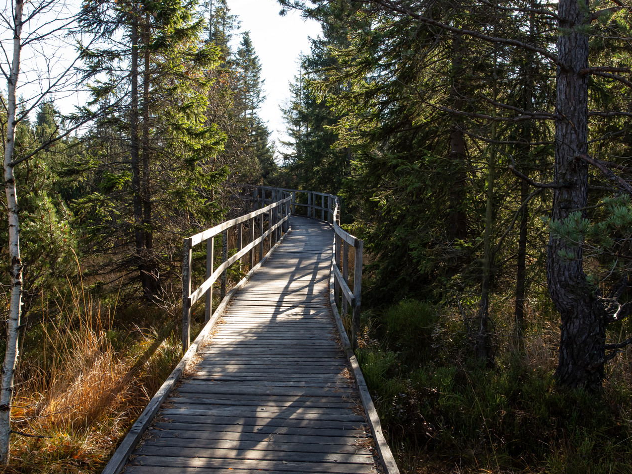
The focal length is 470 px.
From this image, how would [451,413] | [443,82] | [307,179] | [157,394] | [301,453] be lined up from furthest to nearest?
[307,179] > [443,82] > [451,413] > [157,394] > [301,453]

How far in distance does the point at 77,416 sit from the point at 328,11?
528 centimetres

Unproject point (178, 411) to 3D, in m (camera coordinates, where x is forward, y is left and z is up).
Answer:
(4.16, 1.23, -1.57)

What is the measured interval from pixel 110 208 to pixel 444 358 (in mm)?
7361

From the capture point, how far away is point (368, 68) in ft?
30.2

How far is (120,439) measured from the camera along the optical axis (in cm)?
413

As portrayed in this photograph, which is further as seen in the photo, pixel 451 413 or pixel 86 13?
pixel 451 413

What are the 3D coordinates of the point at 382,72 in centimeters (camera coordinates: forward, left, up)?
(1033, -144, 360)

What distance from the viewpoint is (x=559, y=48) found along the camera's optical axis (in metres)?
5.32

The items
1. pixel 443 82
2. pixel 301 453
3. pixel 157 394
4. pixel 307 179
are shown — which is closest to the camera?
pixel 301 453

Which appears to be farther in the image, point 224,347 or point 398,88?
point 398,88

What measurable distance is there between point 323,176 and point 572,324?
70.0 ft

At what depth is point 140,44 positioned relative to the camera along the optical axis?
31.4ft

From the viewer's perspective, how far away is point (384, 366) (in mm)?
5659

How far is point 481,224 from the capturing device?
31.2 ft

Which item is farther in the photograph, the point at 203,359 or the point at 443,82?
the point at 443,82

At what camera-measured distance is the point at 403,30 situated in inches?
307

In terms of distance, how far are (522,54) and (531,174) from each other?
6.42 ft

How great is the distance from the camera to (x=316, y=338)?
635 cm

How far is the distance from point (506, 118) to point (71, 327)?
22.5ft

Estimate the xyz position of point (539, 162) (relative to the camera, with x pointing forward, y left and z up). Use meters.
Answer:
(7.17, -3.40, 1.13)

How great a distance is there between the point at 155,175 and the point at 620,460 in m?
9.23

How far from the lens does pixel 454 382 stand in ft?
20.0
